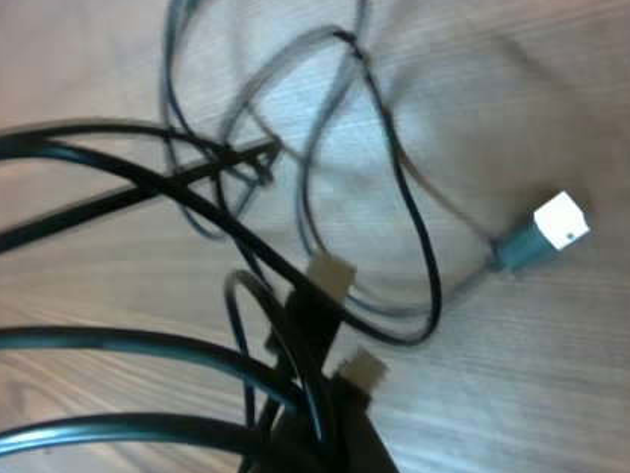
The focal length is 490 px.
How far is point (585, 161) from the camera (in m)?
0.161
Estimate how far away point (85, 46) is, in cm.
34.6
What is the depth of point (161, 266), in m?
0.332
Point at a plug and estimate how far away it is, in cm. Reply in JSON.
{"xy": [556, 226], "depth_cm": 16.7}
